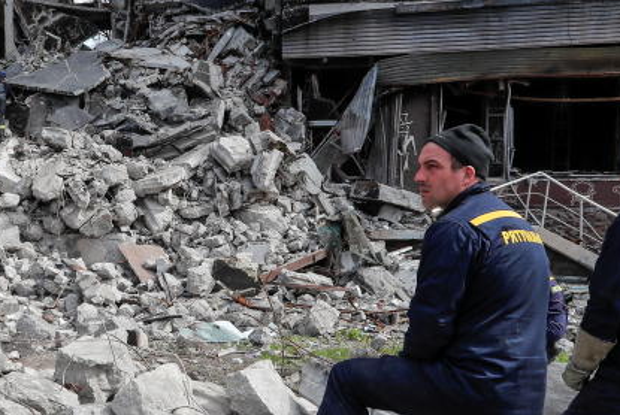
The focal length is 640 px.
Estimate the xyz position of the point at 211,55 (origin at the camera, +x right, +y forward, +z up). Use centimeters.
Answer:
(-221, 1403, 332)

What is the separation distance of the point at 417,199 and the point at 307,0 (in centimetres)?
530

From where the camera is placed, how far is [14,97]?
1274 centimetres

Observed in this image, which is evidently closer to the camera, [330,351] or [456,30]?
[330,351]

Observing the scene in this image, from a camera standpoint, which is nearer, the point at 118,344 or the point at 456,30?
the point at 118,344

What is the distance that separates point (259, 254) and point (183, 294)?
1.53 meters

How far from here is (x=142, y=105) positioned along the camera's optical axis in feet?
38.1

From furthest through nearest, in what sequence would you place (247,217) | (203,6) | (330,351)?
(203,6) → (247,217) → (330,351)

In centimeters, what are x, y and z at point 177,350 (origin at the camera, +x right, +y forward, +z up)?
(-135, 637, -145)

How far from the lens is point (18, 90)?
42.1 feet

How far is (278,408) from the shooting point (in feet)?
12.7

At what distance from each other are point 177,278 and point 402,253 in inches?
156

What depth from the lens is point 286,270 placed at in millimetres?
8836

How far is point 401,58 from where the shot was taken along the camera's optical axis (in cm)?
1308

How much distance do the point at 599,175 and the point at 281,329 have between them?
28.0ft

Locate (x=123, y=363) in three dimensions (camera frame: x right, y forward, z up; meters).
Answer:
(-1.34, 4.42, -1.12)

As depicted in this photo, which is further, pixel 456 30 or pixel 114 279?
pixel 456 30

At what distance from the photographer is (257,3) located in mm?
15654

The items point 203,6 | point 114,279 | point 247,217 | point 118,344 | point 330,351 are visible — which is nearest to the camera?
point 118,344

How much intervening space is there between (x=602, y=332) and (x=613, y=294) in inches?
6.4

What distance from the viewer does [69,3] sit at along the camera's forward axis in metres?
20.6

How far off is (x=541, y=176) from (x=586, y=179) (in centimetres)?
123

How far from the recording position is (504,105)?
533 inches
